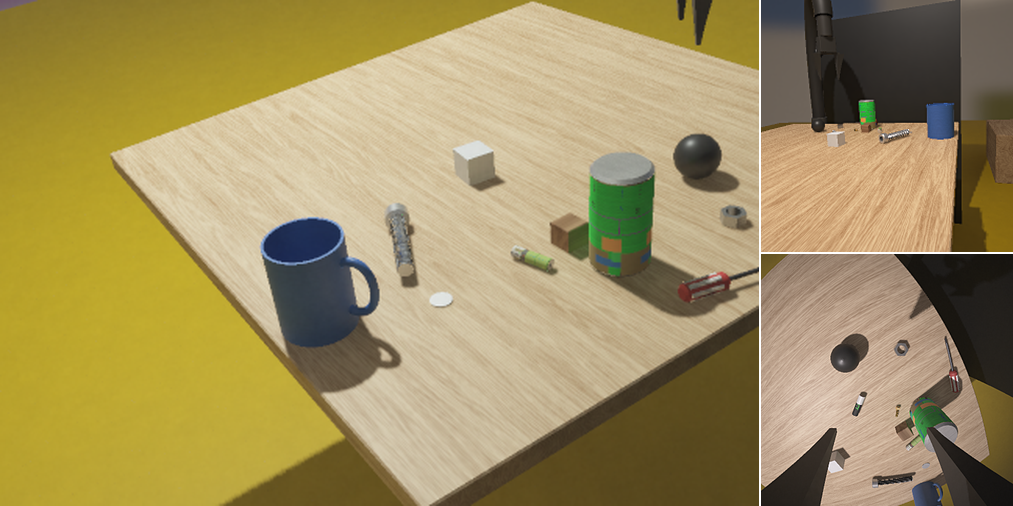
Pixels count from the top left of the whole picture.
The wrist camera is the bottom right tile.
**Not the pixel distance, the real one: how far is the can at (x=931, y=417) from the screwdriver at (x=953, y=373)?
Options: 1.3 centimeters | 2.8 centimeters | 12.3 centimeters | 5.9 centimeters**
12.3 centimeters

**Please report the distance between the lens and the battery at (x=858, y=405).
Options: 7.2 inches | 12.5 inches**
12.5 inches

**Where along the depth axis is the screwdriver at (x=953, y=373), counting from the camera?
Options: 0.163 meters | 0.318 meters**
0.318 meters

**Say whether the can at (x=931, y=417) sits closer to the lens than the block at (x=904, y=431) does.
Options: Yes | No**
Yes

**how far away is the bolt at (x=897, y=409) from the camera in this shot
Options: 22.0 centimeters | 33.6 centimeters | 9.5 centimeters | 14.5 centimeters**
33.6 centimeters

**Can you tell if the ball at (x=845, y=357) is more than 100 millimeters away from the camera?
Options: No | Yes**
Yes

